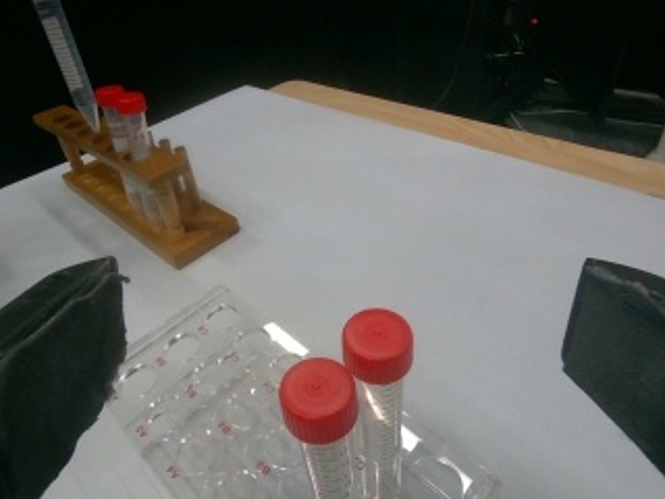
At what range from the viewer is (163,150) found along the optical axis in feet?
1.133

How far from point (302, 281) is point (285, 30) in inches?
57.92

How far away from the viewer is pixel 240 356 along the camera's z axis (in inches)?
7.97

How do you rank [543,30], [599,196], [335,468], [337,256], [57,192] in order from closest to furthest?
[335,468]
[337,256]
[599,196]
[57,192]
[543,30]

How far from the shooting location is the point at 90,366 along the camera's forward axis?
72mm

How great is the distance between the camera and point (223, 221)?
38.7cm

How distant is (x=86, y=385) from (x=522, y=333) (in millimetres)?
270

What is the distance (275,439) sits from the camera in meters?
0.172

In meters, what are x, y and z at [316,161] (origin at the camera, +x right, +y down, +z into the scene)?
(-0.017, -0.095, 0.486)

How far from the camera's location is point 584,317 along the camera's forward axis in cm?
8.5

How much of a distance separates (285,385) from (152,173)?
0.246m

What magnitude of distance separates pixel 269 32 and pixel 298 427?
1591 millimetres

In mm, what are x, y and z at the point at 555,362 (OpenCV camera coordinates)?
(128, 65, 270)

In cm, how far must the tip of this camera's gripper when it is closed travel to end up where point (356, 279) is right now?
22.6

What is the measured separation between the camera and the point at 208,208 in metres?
0.404

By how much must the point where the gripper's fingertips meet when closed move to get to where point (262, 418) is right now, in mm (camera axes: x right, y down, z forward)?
(-28, 61, 65)

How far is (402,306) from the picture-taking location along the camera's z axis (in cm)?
31.3

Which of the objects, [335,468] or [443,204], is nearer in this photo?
[335,468]

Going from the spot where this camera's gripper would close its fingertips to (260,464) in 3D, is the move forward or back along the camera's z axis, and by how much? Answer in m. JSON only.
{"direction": "forward", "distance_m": 0.052}

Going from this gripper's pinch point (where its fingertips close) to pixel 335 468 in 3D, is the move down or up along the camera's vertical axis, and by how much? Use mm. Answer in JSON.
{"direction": "down", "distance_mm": 57}

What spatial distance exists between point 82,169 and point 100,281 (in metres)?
0.479

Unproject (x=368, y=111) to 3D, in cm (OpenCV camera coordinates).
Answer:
(4.9, -18.9, 62.3)

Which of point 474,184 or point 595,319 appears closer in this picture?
point 595,319

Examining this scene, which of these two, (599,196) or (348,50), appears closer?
(599,196)

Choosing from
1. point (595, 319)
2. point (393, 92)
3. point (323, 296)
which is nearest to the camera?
point (595, 319)

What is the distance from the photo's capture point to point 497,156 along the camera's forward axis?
459 mm
